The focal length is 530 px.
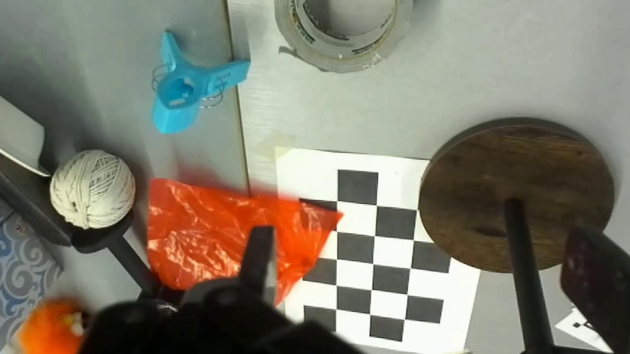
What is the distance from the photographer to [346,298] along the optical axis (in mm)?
620

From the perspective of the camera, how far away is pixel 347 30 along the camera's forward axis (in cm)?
44.9

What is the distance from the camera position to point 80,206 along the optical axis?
0.524 metres

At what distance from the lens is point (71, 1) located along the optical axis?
18.96 inches

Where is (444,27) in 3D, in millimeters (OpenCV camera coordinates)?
(104, -121, 431)

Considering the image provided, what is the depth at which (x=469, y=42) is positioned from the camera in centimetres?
43.3

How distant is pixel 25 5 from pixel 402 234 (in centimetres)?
42.6

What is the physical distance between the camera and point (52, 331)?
27.39 inches

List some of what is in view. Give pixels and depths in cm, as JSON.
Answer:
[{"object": "blue clamp", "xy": [181, 94], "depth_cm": 42.3}, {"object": "dark grey tape roll", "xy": [398, 7], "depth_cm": 38.0}, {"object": "orange bag", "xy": [210, 233], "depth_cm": 57.2}]

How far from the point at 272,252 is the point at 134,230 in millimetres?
520

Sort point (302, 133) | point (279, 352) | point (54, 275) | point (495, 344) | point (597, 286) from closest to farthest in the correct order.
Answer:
point (279, 352), point (597, 286), point (302, 133), point (495, 344), point (54, 275)

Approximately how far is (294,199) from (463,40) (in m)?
0.232

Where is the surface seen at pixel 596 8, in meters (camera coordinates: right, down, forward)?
(0.211, -0.127, 0.400)

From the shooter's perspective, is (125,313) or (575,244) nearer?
(125,313)

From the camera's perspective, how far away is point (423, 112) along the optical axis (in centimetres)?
47.5

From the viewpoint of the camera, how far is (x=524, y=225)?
455 millimetres

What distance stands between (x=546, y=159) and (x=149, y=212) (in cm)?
38.7

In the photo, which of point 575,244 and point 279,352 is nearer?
point 279,352
